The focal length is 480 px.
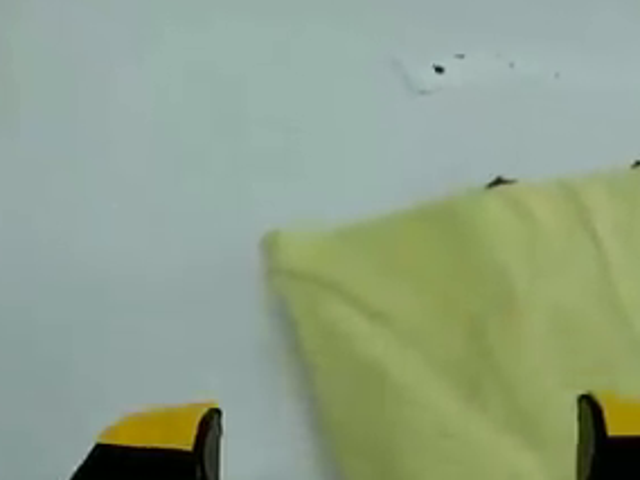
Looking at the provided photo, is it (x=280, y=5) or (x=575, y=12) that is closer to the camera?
(x=280, y=5)

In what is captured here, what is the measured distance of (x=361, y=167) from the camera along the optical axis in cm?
26.5

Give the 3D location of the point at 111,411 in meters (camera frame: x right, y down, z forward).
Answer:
(-0.086, 0.070, 0.173)

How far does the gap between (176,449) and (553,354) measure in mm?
164

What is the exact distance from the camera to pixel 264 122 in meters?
0.29

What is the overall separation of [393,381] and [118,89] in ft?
0.88

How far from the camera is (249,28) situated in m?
0.37

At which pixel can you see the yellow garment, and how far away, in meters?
[555, 372], 0.182 meters

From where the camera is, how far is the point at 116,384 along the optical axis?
0.593 feet

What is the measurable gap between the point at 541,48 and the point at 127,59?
0.36 m

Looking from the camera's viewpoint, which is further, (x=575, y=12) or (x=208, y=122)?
(x=575, y=12)

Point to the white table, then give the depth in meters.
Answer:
(140, 125), 0.284 meters

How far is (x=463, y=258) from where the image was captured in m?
0.22

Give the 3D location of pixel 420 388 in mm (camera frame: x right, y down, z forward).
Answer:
(38, 59, 180)

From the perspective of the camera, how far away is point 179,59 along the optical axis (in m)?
0.34

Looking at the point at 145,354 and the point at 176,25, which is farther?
the point at 176,25

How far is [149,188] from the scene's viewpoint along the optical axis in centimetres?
25.0

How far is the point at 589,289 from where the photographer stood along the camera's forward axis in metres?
0.21

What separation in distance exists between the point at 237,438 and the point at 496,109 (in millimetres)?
266
